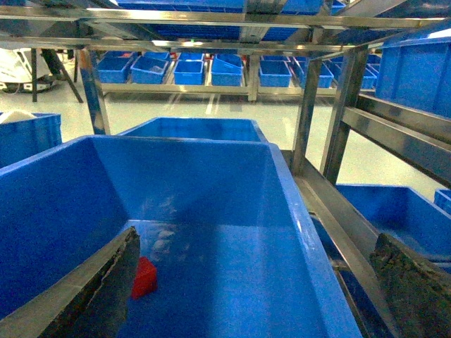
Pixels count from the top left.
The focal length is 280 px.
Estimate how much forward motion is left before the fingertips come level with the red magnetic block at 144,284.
The red magnetic block at 144,284 is 175 millimeters ahead.
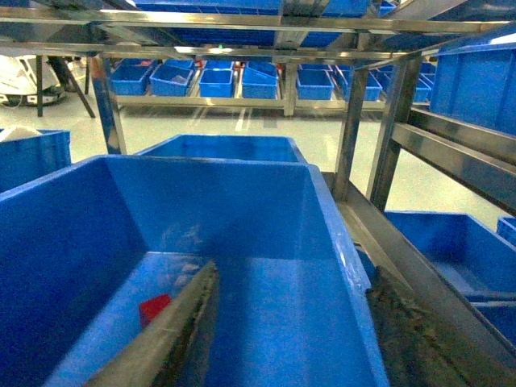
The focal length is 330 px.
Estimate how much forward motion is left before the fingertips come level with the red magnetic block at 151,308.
The red magnetic block at 151,308 is 189 millimeters ahead.
